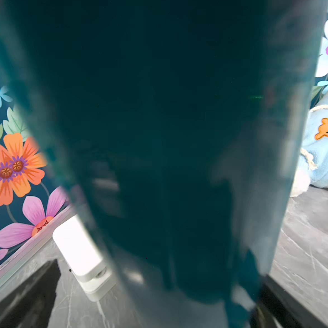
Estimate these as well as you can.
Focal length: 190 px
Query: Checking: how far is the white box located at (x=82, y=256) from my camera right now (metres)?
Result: Approximately 0.180 meters.
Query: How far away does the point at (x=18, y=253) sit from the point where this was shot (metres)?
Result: Approximately 0.256 meters.
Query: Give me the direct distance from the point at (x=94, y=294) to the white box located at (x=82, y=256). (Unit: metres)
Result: Approximately 0.044 meters.
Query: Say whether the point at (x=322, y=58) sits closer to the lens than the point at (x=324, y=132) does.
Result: Nope.
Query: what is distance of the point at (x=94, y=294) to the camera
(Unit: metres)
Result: Approximately 0.190 meters.
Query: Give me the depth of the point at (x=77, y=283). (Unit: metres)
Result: Approximately 0.206 meters.
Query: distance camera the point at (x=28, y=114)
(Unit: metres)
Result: Approximately 0.197 meters.
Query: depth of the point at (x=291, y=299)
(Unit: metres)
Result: Approximately 0.069 meters.
